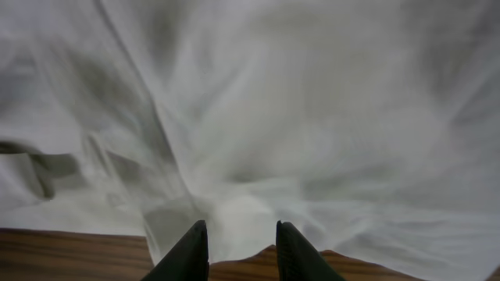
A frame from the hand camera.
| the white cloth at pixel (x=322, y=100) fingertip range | 6.1 cm. |
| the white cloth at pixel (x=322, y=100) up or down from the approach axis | Up. |
